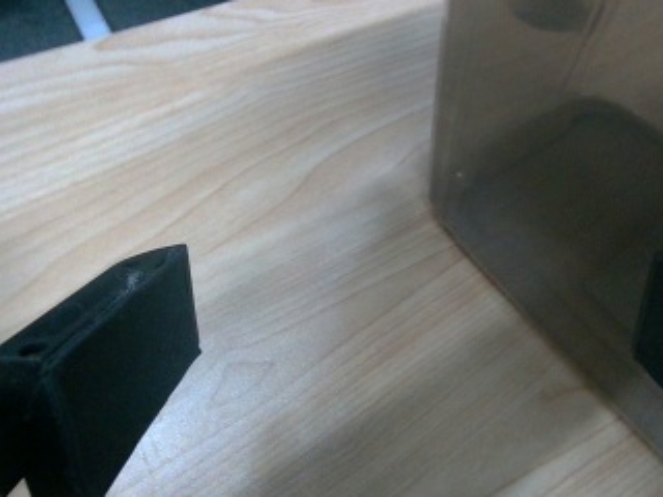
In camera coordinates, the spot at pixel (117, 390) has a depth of 7 centimeters.
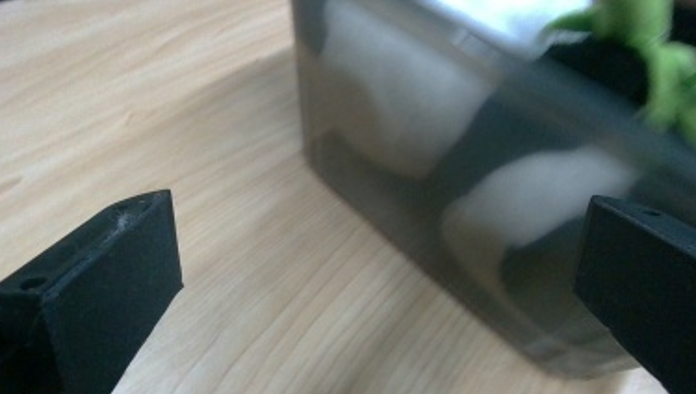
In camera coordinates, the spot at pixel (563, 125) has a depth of 11 centimeters.
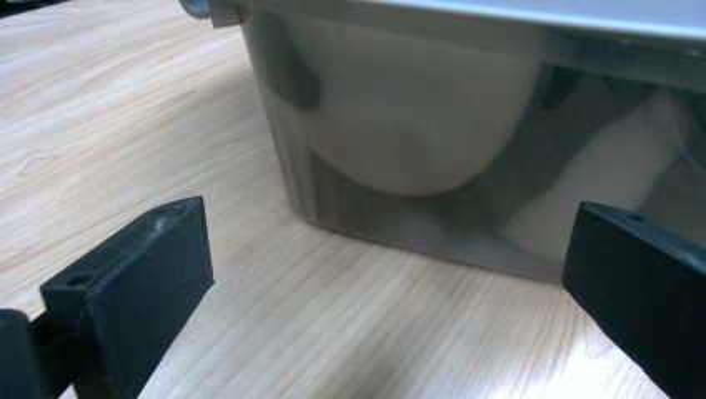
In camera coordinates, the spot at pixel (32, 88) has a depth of 25 centimeters.
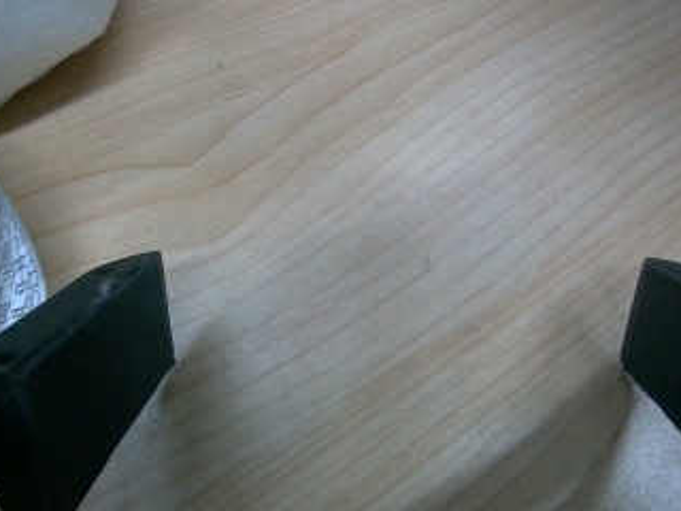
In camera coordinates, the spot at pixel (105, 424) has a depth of 7 centimeters.
